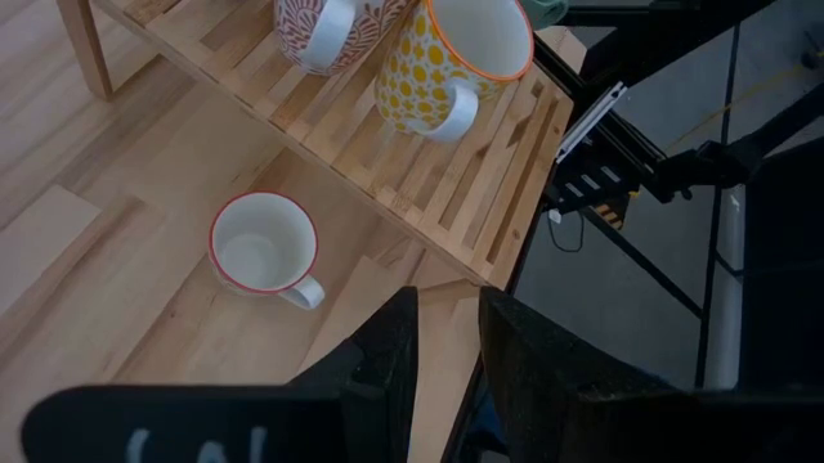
Sideways move to line up with the red-rimmed white mug at pixel [263, 245], please. Give it in millimeters. A rough figure will do. Answer in JSON. Count left as positive. -> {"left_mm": 164}
By how much should the gripper move forward to bring its tips level with the red-rimmed white mug at pixel [263, 245], in millimeters? A rough figure will do. Answer in JSON. -> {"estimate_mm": 292}
